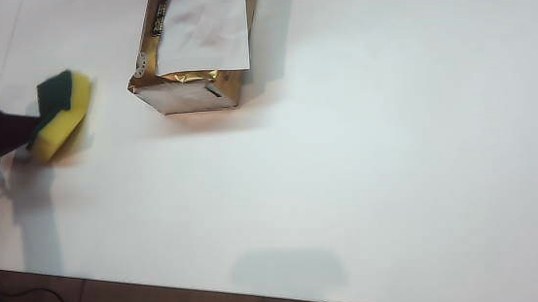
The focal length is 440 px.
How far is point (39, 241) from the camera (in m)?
0.53
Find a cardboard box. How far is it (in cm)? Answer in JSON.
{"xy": [186, 90], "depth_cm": 41.0}
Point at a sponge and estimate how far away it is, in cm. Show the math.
Pixel: (62, 94)
Edges: (54, 153), (67, 71)
Span in the image = √((67 − 54)² + (153 − 71)²) = 83 px
Real span ≈ 10.6 cm
Distance = focal length × real span ÷ span in the image = 440 × 10.6 ÷ 83 = 56.2 cm
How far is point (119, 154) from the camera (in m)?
0.50
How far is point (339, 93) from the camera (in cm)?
37.9
